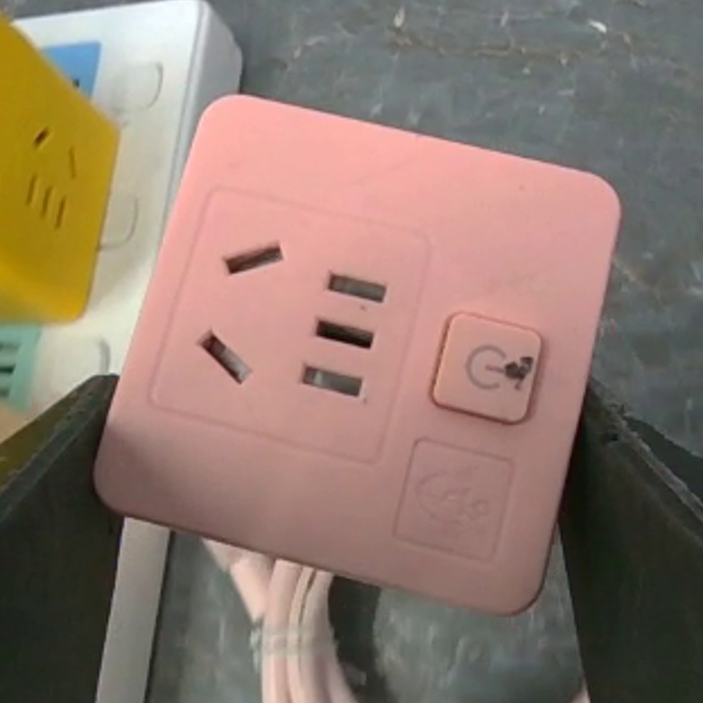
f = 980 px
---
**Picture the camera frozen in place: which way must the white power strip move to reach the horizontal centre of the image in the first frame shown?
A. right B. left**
A

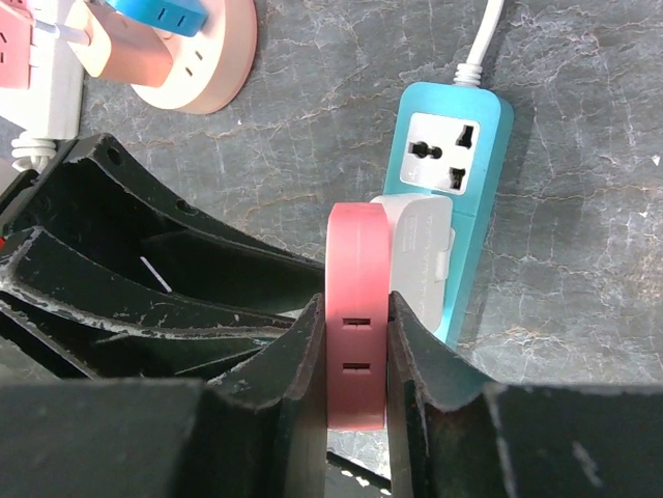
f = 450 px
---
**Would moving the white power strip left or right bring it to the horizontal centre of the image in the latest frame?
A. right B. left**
A

